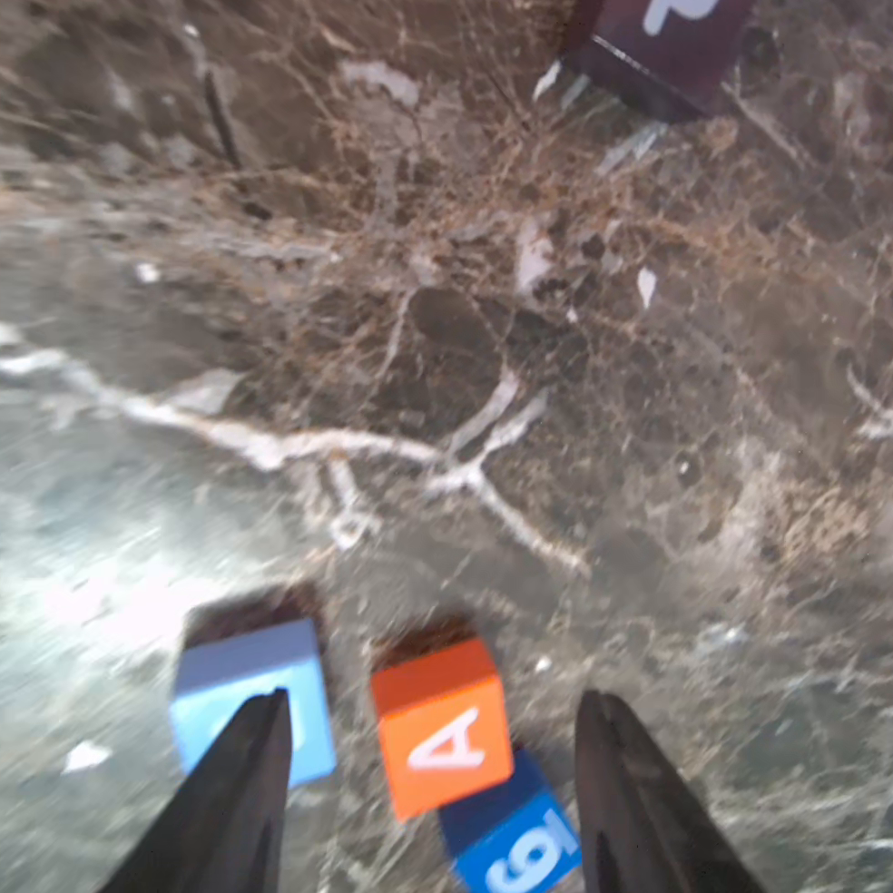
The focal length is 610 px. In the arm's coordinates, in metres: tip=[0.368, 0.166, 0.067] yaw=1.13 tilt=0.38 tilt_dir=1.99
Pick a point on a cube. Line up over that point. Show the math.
Cube: pixel (512, 840)
Spot straight below the gripper: (377, 566)
Error right in the picture ≈ 0.032 m
Error up in the picture ≈ -0.069 m
Picture right, in the arm's axes = (cos(yaw), sin(yaw)) = (cos(1.13), sin(1.13)) = (0.427, 0.904)
Picture up, in the arm's axes = (-sin(yaw), cos(yaw)) = (-0.904, 0.427)
Move = error right · picture right + error up · picture up = 0.032 · (0.427, 0.904) + (-0.069) · (-0.904, 0.427) = (0.076, -0.001) m
Goal = tip + move = (0.368, 0.166) + (0.076, -0.001) = (0.444, 0.165) m
Distance to move = √(0.076² + (-0.001)²) = 0.076 m
Lined up already (within 0.02 m)? 0.076 ≥ 0.02, so no
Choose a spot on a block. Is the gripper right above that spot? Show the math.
Block: pixel (439, 697)
Spot straight below the gripper: (377, 566)
Error right in the picture ≈ 0.012 m
Error up in the picture ≈ -0.025 m
Picture right, in the arm's axes = (cos(yaw), sin(yaw)) = (cos(1.13), sin(1.13)) = (0.427, 0.904)
Picture up, in the arm's axes = (-sin(yaw), cos(yaw)) = (-0.904, 0.427)
Move = error right · picture right + error up · picture up = 0.012 · (0.427, 0.904) + (-0.025) · (-0.904, 0.427) = (0.028, 0.000) m
Goal = tip + move = (0.368, 0.166) + (0.028, 0.000) = (0.396, 0.166) m
Distance to move = √(0.028² + 0.000²) = 0.028 m
Lined up (within 0.02 m)? 0.028 ≥ 0.02, so no
